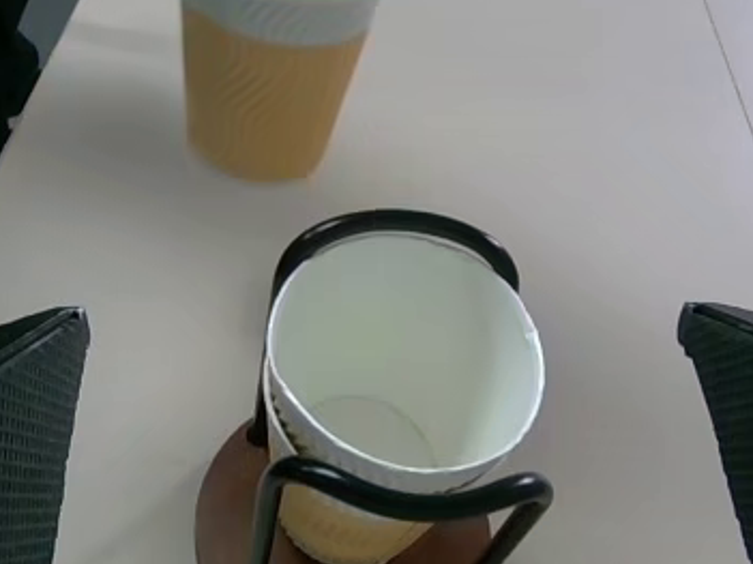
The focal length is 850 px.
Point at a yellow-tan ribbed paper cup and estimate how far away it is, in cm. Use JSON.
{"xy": [279, 5], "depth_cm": 27.0}
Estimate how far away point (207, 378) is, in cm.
33.7
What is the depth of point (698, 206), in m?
0.446
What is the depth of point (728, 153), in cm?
47.7
